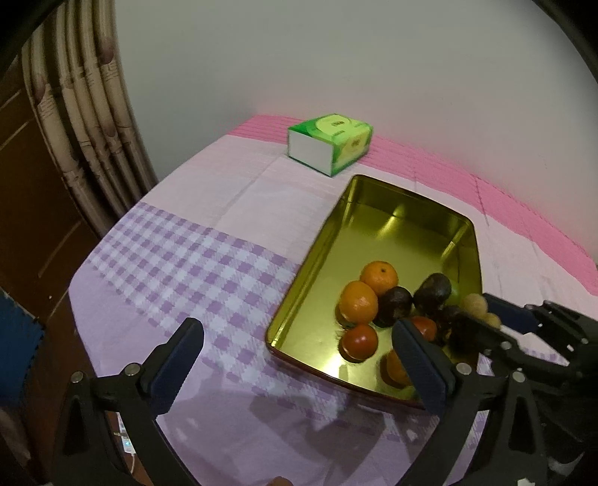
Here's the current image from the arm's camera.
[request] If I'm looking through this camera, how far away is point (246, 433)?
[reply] 6in.
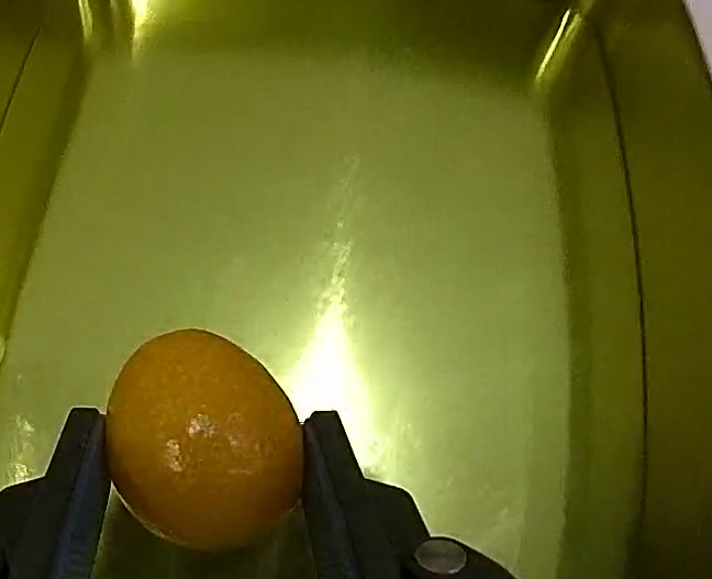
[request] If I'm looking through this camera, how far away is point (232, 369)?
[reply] 5in.
